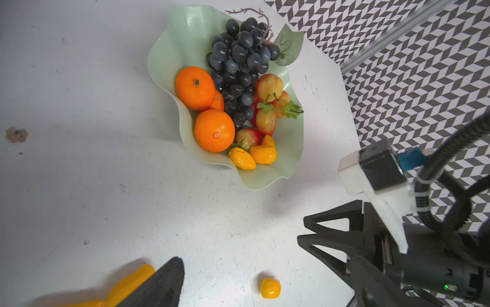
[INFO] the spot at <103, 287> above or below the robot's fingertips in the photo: Below.
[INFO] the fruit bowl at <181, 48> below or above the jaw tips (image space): Above.
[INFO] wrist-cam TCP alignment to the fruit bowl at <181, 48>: Left: 86 mm, up: 108 mm.
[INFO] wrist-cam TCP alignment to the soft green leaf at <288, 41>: Right: 44 mm, up: 123 mm.
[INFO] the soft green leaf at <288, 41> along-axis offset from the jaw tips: 232 mm.
